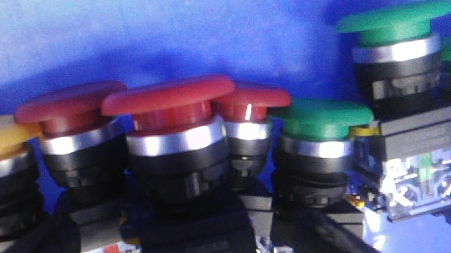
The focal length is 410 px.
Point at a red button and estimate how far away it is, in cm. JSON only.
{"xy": [165, 105], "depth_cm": 10.5}
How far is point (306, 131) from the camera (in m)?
0.148
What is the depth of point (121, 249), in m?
0.143
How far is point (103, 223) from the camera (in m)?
0.140
